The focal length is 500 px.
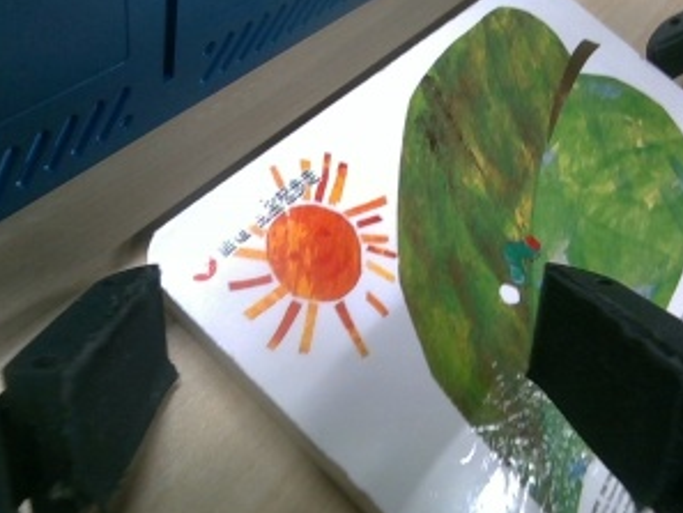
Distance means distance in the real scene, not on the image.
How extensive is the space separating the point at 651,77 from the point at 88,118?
18.2cm

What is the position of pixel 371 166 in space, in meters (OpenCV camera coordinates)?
(0.007, -0.023, 0.127)

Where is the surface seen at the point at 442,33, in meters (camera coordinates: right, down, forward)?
(0.031, -0.069, 0.157)

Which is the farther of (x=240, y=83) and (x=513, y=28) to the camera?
(x=513, y=28)

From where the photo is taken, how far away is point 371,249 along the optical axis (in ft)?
0.385

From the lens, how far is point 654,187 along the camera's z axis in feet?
0.513

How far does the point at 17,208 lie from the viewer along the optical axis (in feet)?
0.336

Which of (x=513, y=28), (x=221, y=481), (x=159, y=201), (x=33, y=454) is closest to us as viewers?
(x=33, y=454)

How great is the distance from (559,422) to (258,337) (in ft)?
0.202

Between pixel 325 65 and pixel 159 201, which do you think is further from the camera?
pixel 325 65

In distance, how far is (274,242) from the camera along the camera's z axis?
0.363ft

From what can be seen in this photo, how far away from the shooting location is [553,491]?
0.094m

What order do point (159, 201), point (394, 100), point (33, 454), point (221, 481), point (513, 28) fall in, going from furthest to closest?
point (513, 28), point (394, 100), point (159, 201), point (221, 481), point (33, 454)

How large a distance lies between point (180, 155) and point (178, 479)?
0.077 m

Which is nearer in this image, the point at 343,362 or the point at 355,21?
the point at 343,362

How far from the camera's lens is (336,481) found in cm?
10.3

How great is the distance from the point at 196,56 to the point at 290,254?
5.3cm

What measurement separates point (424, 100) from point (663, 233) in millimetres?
78

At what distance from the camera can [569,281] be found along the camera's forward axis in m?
0.085

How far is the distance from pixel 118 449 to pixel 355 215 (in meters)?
0.072

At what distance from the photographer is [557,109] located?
6.25 inches

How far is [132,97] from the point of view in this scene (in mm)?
108

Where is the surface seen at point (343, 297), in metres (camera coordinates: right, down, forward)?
(0.000, 0.009, 0.110)
